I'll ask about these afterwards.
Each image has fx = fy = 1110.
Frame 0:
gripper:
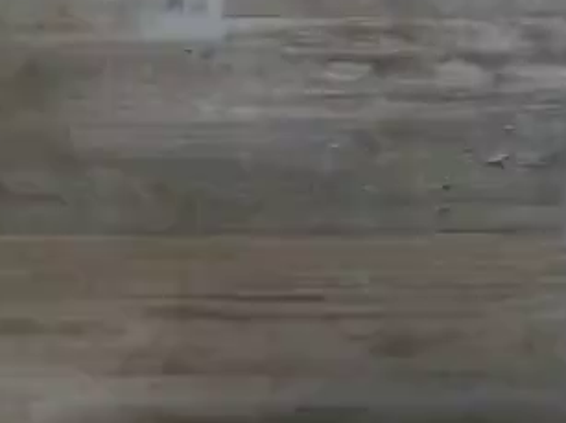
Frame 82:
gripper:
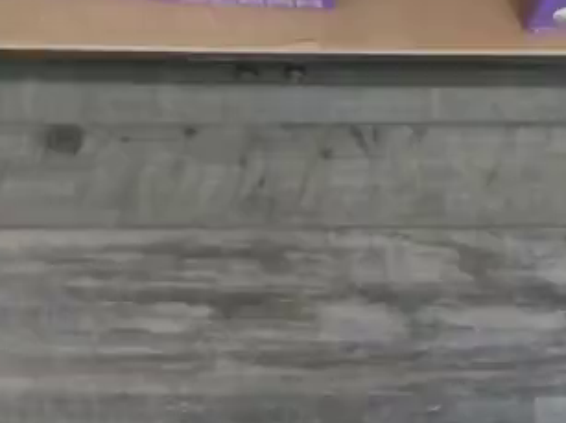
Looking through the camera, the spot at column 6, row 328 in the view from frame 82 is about 502 millimeters away.
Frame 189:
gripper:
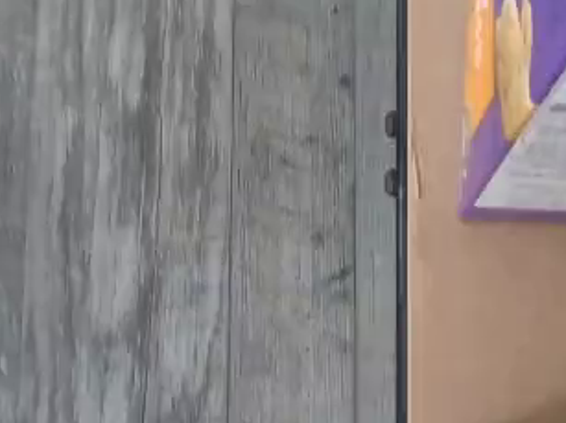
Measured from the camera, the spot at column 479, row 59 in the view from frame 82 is 443 millimeters away.
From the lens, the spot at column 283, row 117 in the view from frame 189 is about 429 millimeters away.
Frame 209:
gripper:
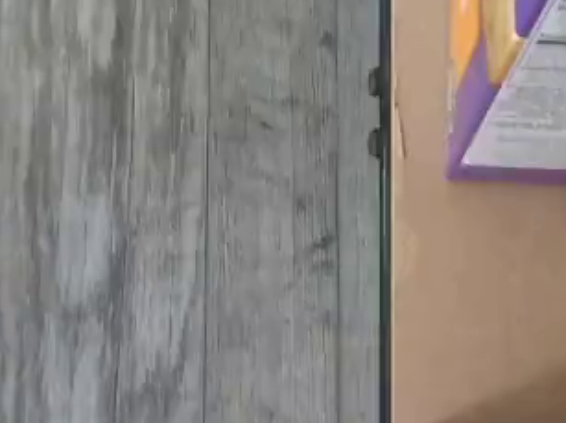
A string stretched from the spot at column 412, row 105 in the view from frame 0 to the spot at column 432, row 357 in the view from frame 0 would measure 181 millimeters.
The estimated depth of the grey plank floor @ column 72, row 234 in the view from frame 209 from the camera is 400 millimeters.
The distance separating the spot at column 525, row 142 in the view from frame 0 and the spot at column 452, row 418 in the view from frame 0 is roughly 204 millimeters.
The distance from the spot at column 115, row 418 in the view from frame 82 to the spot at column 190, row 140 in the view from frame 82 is 127 millimeters.
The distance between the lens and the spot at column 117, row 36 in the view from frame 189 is 437 millimeters.
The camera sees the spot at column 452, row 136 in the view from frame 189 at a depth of 357 millimeters.
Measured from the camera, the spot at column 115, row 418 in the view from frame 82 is 493 millimeters away.
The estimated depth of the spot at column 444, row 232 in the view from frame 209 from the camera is 328 millimeters.
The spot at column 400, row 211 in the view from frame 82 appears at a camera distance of 494 millimeters.
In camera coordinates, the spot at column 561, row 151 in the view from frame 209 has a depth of 287 millimeters.
